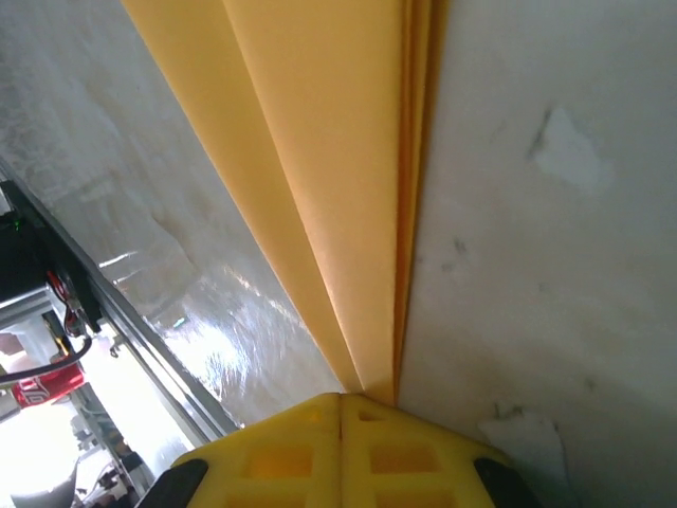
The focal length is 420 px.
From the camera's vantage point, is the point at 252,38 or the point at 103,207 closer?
the point at 252,38

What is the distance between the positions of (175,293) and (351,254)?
0.109 meters

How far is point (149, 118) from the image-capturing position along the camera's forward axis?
0.353 feet

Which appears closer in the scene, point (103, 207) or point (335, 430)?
point (335, 430)

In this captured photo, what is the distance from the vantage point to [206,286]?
12.9 centimetres

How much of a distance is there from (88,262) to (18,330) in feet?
1.835

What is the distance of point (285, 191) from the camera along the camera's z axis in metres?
0.075

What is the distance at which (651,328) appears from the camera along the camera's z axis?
0.042 metres

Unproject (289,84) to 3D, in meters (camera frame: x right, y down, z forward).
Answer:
(-0.007, -0.026, 0.063)

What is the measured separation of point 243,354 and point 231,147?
7.0 centimetres

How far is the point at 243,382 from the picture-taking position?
14.1 cm

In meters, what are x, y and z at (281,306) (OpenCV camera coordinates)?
(-0.013, 0.011, 0.098)

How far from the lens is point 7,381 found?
0.331 meters

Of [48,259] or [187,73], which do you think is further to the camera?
[48,259]

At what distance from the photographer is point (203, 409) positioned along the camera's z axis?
20.0 cm

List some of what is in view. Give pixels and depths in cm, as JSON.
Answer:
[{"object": "paper", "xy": [339, 158], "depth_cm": 6.2}]

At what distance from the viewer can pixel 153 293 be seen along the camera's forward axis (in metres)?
0.179

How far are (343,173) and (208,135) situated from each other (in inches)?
1.56
